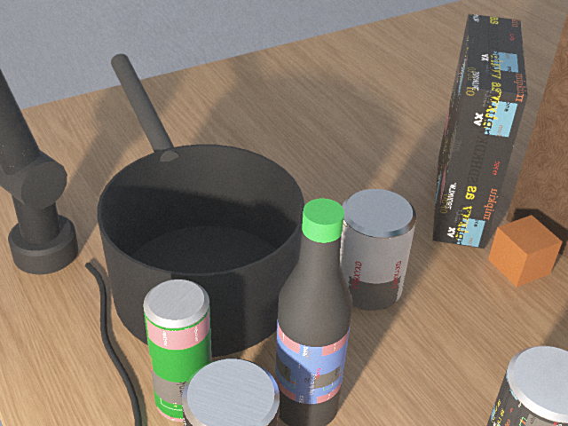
1. How far off is the spot at pixel (486,395) from whoever took this picture in centimetres? Reply in plain English.
From the lens, the spot at pixel (486,395) is about 71.0 cm away.
2. How far is the block seen at (524,250) from me, looking through this camera in centimetres? Reply in plain English.
The block seen at (524,250) has a depth from the camera of 79.5 cm.
3. Does the can seen at (376,247) appear closer to the camera than the spot at pixel (540,70) in this picture? Reply YES or NO.
YES
4. Could you tell me how far apart the box seen at (479,130) and the spot at pixel (540,70) really are in centimetres? Reply in plain English.
The distance separating the box seen at (479,130) and the spot at pixel (540,70) is roughly 49.4 cm.
5. Is the spot at pixel (362,224) out past 33 cm from the camera? Reply YES or NO.
YES
6. The box seen at (479,130) is how far from the camera in centimetres? Reply in plain English.
The photo places the box seen at (479,130) at a depth of 77.0 cm.
7. Let me know the depth of the spot at pixel (188,289). Measure in centimetres. Reply in plain English.
From where the picture was taken, the spot at pixel (188,289) is about 61.6 cm away.
